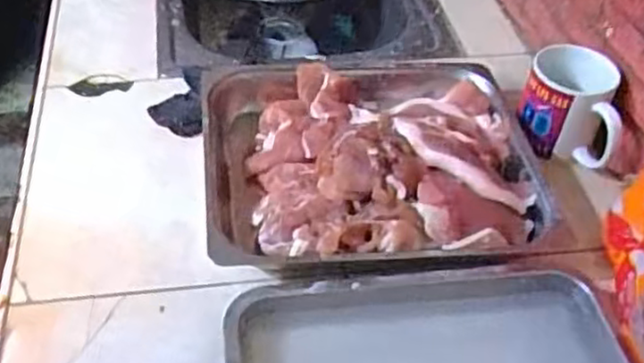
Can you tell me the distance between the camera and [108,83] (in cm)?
80.5

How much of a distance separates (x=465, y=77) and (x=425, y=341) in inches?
12.67

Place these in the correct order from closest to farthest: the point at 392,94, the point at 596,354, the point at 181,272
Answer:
the point at 596,354 < the point at 181,272 < the point at 392,94

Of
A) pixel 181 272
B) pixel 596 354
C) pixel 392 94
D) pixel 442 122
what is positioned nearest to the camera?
pixel 596 354

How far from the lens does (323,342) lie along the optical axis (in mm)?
570

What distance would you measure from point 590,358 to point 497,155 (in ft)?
0.76

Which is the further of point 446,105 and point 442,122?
point 446,105

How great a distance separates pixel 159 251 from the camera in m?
0.65

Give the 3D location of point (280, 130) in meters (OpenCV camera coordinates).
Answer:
(-0.044, -0.053, 0.708)

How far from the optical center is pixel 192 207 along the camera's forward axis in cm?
68.4

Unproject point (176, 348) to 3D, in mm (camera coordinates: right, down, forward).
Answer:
(-122, 138, 581)

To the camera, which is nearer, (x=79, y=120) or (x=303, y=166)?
(x=303, y=166)

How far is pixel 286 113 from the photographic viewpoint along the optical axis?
722 millimetres

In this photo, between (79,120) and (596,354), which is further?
(79,120)

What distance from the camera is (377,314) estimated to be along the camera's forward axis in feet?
1.95

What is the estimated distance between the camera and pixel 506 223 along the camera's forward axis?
0.65 metres

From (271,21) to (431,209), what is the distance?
2.044ft

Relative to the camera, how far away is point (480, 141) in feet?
2.33

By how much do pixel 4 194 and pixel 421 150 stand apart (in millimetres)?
1362

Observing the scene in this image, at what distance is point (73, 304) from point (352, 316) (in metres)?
0.24

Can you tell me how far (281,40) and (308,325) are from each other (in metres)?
0.64

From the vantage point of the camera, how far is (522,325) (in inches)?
23.16

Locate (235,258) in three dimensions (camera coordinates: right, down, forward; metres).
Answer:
(-0.074, 0.064, 0.585)
